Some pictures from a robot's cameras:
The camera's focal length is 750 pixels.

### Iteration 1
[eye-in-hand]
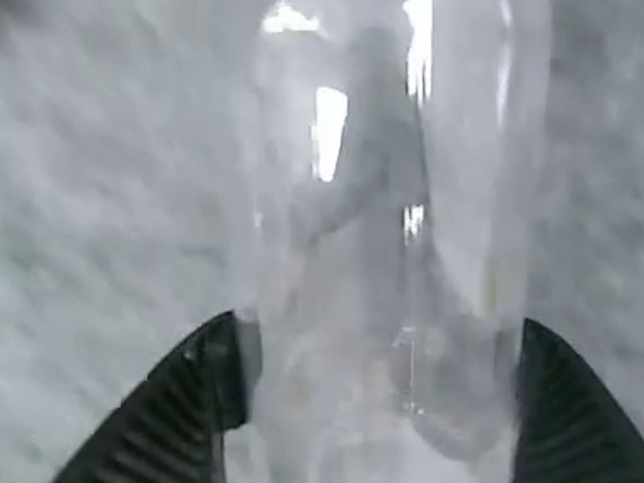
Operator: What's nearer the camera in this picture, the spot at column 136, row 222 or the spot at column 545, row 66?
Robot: the spot at column 545, row 66
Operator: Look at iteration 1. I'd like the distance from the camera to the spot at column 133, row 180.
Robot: ~131mm
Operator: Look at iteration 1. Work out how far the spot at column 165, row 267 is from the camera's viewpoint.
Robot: ~138mm

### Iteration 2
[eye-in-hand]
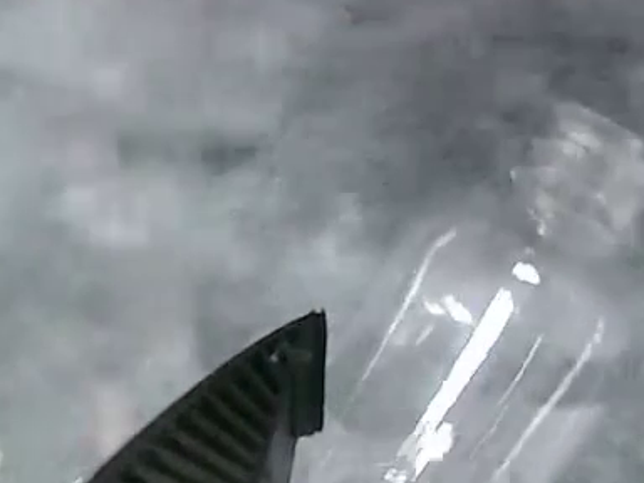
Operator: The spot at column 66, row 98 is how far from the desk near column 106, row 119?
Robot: ~7mm
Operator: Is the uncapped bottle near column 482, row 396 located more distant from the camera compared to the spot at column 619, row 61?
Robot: yes
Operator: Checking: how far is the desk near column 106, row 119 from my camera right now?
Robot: ~138mm

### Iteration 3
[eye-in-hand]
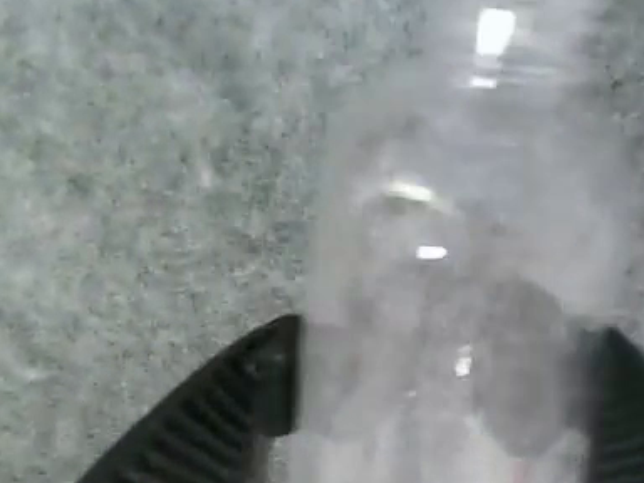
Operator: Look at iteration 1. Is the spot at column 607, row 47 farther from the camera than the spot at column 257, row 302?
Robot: no

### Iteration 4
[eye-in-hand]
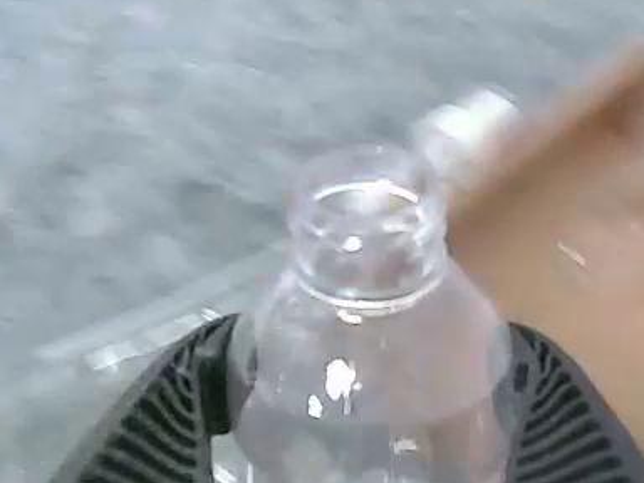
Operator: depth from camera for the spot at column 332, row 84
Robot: ~307mm

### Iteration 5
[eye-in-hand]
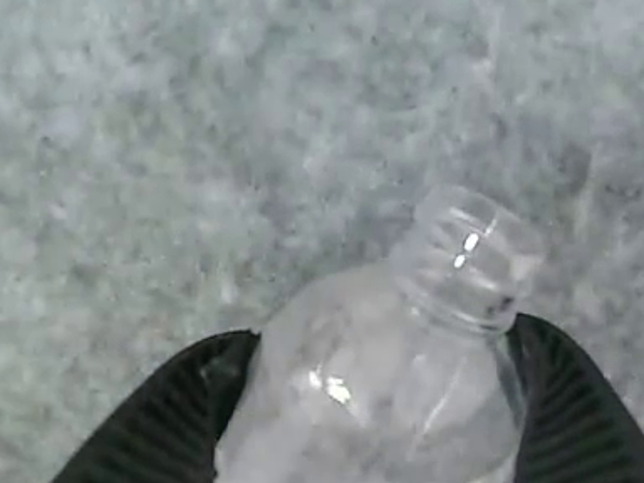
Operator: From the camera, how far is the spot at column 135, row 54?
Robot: ~125mm
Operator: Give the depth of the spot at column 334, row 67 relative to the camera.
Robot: ~123mm
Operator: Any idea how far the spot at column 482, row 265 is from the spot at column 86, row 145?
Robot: ~69mm
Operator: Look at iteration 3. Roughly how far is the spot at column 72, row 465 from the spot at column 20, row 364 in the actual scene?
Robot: ~27mm
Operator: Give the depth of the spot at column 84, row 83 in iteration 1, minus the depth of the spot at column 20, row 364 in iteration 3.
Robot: -47mm
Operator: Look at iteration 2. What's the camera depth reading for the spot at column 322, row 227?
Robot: ~141mm
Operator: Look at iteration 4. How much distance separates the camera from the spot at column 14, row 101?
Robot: ~295mm
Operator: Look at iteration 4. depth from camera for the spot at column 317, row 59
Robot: ~310mm
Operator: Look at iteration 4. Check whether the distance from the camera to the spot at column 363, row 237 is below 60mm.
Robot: no
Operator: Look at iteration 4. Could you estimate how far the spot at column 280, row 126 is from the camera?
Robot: ~299mm
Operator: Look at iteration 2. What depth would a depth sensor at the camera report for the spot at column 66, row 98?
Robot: ~137mm
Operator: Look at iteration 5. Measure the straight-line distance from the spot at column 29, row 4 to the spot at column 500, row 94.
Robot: ~76mm
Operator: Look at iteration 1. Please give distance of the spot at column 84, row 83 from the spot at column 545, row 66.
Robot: ~72mm
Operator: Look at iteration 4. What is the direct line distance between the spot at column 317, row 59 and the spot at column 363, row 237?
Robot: ~208mm
